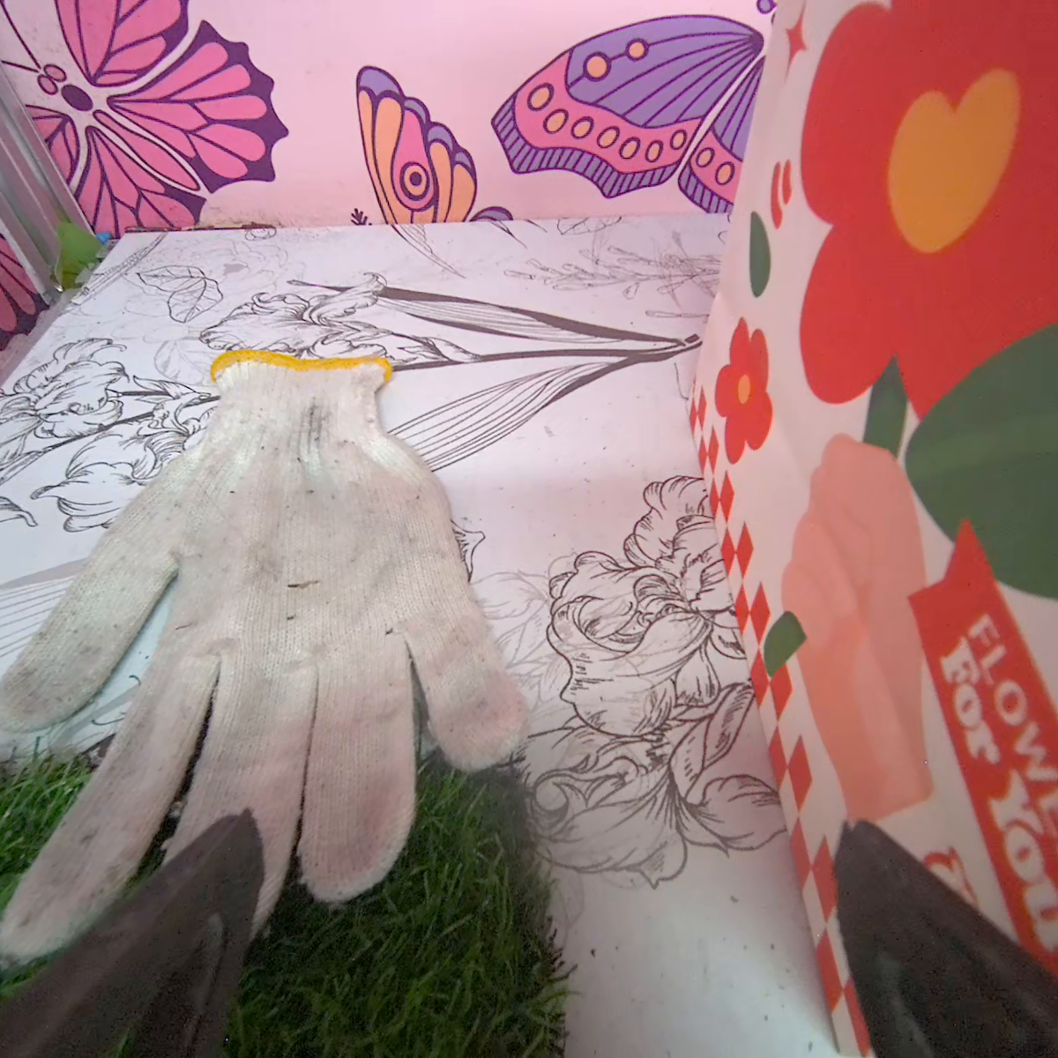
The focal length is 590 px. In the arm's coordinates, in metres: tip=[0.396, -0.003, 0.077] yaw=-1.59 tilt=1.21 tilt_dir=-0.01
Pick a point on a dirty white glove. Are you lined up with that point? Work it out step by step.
Dirty white glove: at (296, 523)
Where the gripper would land if lowered straight down: (541, 941)
Error right in the image ≈ -0.086 m
Error up in the image ≈ 0.117 m
Image right, in the arm's axes = (cos(yaw), sin(yaw)) = (cos(-1.59), sin(-1.59)) = (-0.019, -1.000)
Image up, in the arm's axes = (-sin(yaw), cos(yaw)) = (1.000, -0.019)
Move = error right × image right + error up × image up = -0.086 × (-0.019, -1.000) + 0.117 × (1.000, -0.019) = (0.119, 0.084) m
New position = tip + move = (0.396, -0.003) + (0.119, 0.084) = (0.515, 0.081) m
Distance to move = √(0.119² + 0.084²) = 0.146 m
Lined up (within 0.02 m)? 0.146 ≥ 0.02, so no
